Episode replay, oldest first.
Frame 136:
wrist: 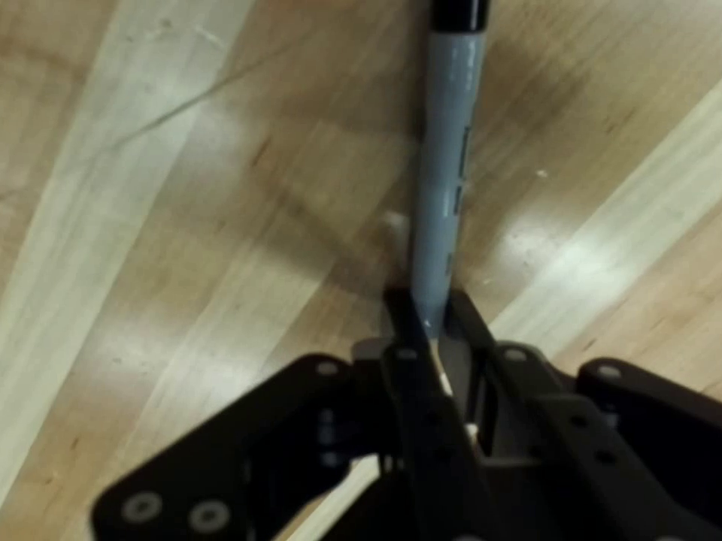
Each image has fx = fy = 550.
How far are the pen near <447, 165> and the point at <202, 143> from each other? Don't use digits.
Six centimetres
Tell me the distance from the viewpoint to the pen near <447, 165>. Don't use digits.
Fourteen centimetres
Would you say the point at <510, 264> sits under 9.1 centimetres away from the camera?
No
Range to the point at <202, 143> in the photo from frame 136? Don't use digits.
Fourteen centimetres
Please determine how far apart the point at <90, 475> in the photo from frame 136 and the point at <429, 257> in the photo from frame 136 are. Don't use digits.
Fifteen centimetres
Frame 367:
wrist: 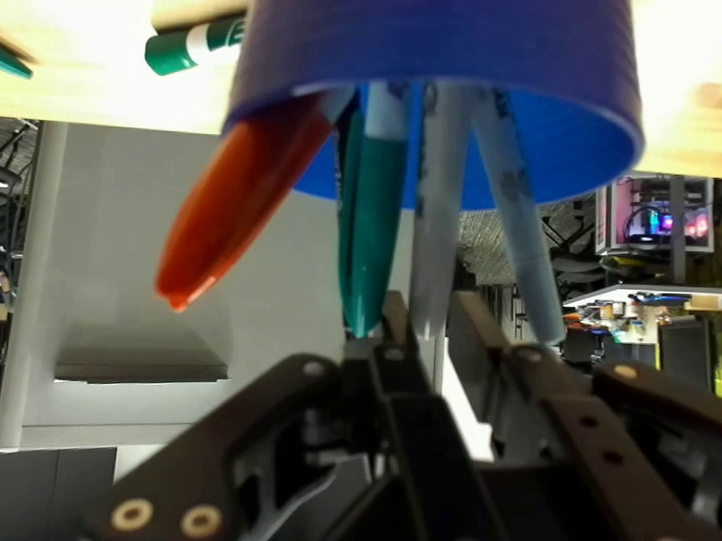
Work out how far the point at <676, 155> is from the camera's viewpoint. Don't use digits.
Thirty-six centimetres
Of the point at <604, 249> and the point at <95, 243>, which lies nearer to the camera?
The point at <95, 243>
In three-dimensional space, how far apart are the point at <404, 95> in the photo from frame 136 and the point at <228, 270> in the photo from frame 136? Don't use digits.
Seven centimetres
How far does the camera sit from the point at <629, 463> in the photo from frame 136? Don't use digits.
Nine centimetres
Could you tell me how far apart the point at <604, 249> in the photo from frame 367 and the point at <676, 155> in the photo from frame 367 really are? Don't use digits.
Two hundred seventy-three centimetres
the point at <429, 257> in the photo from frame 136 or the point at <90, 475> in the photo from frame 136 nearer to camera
The point at <429, 257> in the photo from frame 136
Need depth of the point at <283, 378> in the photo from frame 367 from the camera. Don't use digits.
Eleven centimetres
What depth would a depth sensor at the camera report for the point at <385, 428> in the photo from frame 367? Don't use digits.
Ten centimetres
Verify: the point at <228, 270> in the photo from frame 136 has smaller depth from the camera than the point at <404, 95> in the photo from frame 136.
No
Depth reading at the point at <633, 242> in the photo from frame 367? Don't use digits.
Two hundred eighty-six centimetres
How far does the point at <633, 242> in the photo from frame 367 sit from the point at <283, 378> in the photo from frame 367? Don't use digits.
Three hundred eight centimetres
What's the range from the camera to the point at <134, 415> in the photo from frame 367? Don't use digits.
One hundred nineteen centimetres
